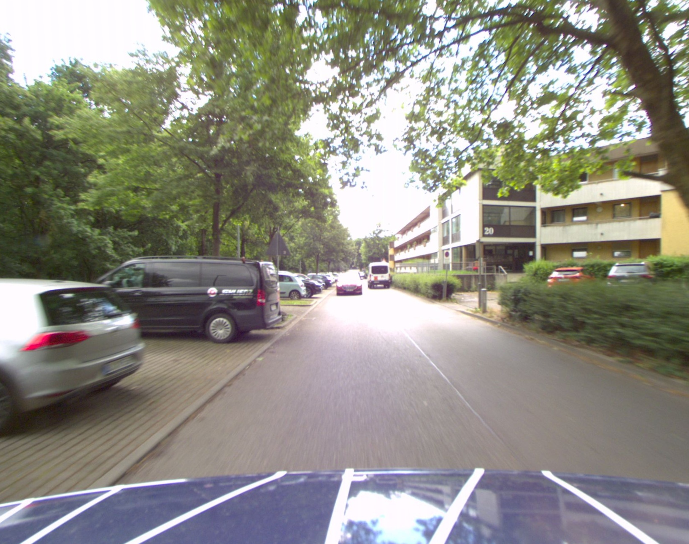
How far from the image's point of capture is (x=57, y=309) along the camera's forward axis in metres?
4.07

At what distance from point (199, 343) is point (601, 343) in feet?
26.8

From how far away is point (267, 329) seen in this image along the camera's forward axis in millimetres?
8591

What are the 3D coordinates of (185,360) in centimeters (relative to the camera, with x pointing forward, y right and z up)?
(746, -309, -171)

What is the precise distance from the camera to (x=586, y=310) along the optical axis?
641 centimetres

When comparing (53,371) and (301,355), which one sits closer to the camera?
(53,371)

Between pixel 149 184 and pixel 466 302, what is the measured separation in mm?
14295

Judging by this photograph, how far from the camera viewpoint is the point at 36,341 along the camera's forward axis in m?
3.73

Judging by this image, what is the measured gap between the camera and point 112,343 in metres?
4.40

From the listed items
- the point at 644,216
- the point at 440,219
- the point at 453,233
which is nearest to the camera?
the point at 644,216

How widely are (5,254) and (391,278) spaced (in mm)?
26967

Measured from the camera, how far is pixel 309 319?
14140mm

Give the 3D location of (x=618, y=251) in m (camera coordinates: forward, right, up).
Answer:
(26.85, 19.37, 1.40)

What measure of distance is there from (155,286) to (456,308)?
11.5 metres

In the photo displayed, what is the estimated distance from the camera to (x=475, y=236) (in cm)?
2889

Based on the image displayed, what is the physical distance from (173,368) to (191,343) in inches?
93.4

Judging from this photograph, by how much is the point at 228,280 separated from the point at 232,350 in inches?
60.0

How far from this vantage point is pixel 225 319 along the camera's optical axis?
8.64m

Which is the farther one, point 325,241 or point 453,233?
point 325,241

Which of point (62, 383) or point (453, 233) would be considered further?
point (453, 233)

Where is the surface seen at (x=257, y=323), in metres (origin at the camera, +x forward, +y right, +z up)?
(8.34, -1.90, -1.11)

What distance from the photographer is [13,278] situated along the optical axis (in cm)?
2585

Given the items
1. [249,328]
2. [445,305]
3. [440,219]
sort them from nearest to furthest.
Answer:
[249,328] < [445,305] < [440,219]
